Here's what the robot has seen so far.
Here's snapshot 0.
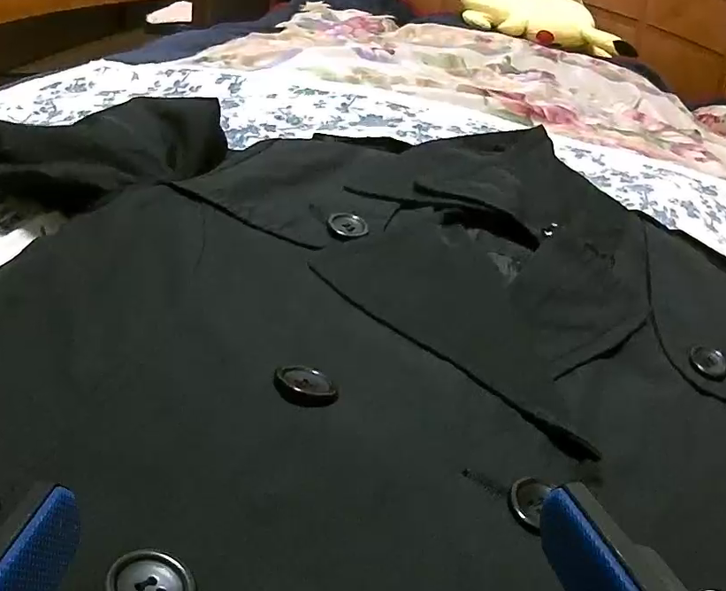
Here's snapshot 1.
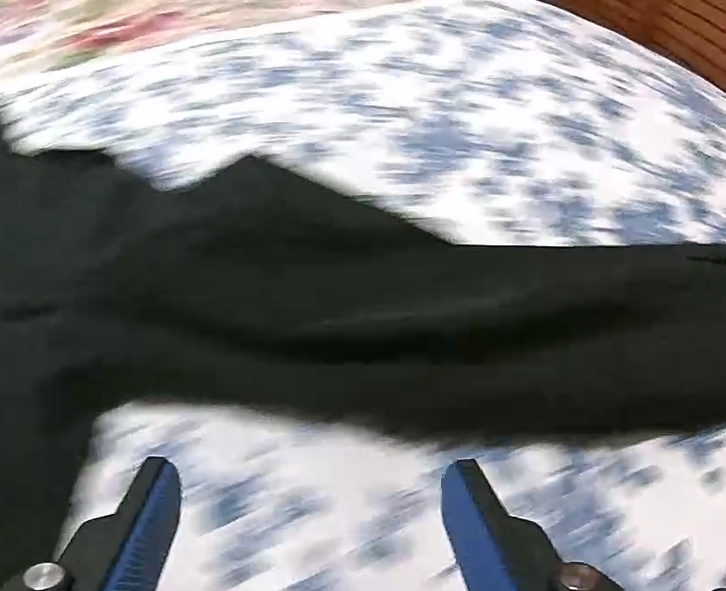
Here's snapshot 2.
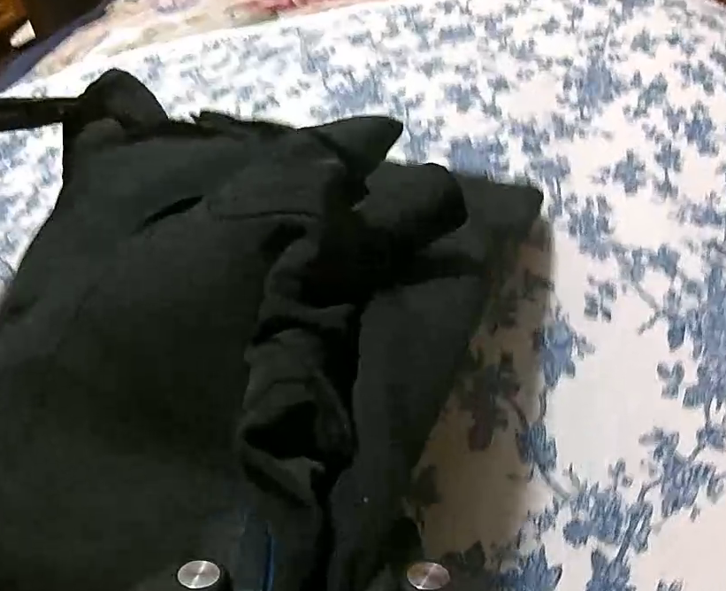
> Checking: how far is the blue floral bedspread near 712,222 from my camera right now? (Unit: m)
0.27m.
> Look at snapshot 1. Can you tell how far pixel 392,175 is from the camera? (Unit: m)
0.38m.
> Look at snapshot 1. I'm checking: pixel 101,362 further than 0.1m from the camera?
Yes.
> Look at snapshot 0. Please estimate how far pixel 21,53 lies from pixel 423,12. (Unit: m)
1.23m.
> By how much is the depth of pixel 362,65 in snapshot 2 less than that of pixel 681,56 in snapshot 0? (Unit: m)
0.94m.
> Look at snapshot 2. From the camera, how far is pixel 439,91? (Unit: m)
0.44m.
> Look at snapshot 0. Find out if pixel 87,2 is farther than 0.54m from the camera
Yes.
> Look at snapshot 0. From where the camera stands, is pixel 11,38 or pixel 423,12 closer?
Pixel 11,38.
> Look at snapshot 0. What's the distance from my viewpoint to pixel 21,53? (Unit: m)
1.13m.
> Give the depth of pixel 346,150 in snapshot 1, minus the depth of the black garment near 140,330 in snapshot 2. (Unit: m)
0.25m.
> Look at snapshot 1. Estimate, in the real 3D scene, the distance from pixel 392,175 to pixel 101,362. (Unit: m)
0.23m.
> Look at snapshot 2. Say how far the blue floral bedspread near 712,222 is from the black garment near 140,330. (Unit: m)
0.30m.
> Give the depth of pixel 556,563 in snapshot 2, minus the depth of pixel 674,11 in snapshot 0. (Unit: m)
-1.24m.
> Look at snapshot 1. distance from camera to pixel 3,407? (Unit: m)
0.23m.
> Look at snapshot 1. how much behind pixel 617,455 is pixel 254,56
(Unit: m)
0.35m.
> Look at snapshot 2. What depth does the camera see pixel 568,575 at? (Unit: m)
0.15m.
